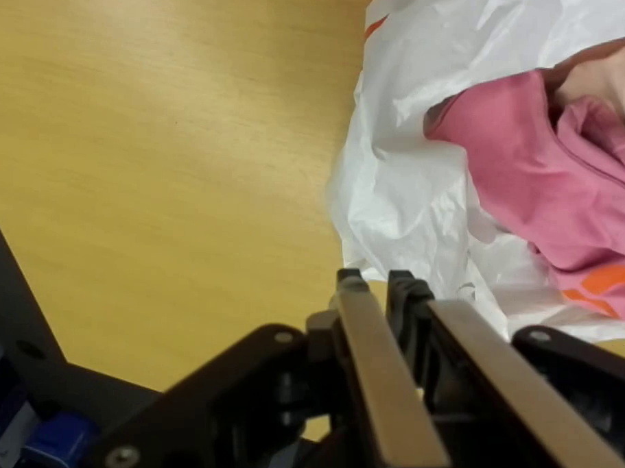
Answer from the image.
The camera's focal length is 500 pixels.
Query: Estimate the distance between the camera and the spot at <552, 149>.
a) 16.5 cm b) 26.8 cm c) 43.6 cm d) 70.7 cm
Result: b)
Query: Estimate the distance between the camera and the pink cloth near <571, 183>.
a) 29.0 cm b) 53.4 cm
Result: a)
Query: Estimate the distance between the camera and the spot at <284, 220>.
a) 31.5 cm b) 87.8 cm c) 52.6 cm
Result: c)
Query: Estimate the distance between the camera and the spot at <216, 150>.
a) 76.9 cm b) 48.5 cm c) 121.9 cm
Result: b)
Query: Estimate the distance between the camera and the spot at <18, 453>.
a) 638.9 cm b) 351.1 cm
Result: b)
Query: Estimate the distance between the camera and the spot at <162, 264>.
a) 97.6 cm b) 27.4 cm c) 64.0 cm d) 41.9 cm
Result: c)
Query: Could you work out the distance between the pink cloth near <571, 183> and the spot at <255, 234>?
a) 33.6 cm b) 49.0 cm
Result: a)
Query: From this vantage point, how far off is the spot at <255, 234>?
a) 26.8 cm b) 38.5 cm c) 79.4 cm d) 55.3 cm
Result: d)
